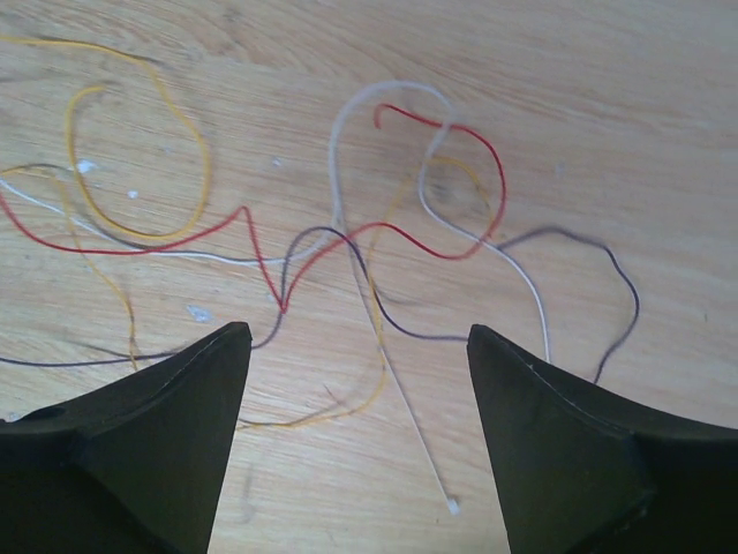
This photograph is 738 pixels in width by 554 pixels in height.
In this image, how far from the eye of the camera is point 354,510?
29.7 centimetres

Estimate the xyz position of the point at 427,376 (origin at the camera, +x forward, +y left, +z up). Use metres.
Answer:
(0.289, -0.035, -0.062)

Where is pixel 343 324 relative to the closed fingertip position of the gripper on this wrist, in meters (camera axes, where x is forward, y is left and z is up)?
(0.137, 0.012, -0.010)

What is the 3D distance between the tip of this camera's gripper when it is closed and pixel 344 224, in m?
0.142

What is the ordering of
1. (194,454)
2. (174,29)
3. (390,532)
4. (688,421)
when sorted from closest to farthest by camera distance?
(688,421), (194,454), (174,29), (390,532)

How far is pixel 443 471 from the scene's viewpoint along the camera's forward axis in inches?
11.59

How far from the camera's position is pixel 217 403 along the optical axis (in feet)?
0.376

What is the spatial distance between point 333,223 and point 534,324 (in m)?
0.141

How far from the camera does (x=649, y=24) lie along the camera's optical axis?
27.0 cm

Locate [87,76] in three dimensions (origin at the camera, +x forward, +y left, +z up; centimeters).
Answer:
(27.2, 17.3, 12.4)

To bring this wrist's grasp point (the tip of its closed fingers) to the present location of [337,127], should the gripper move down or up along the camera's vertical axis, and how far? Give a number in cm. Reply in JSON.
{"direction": "up", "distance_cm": 11.1}

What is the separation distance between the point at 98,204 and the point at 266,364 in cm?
14.4

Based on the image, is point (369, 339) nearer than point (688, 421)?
No

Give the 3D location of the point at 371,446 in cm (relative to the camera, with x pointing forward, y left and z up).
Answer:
(29.3, 0.0, -10.7)

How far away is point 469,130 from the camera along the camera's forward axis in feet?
0.903

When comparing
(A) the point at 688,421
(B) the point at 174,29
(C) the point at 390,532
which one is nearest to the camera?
(A) the point at 688,421

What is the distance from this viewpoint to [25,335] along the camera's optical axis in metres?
0.286

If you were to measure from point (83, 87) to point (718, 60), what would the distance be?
0.386m

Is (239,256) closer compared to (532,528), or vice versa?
(532,528)

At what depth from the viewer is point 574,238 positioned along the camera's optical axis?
11.06 inches

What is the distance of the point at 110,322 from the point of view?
0.286m

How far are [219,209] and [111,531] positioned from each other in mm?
230

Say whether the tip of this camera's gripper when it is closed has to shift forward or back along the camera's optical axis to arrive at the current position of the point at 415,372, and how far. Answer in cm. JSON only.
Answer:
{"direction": "forward", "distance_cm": 14.0}

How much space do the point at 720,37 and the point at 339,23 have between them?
0.229m

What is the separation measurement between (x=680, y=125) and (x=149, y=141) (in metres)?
0.326

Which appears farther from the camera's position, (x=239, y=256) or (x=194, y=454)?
(x=239, y=256)

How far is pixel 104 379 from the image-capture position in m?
0.289
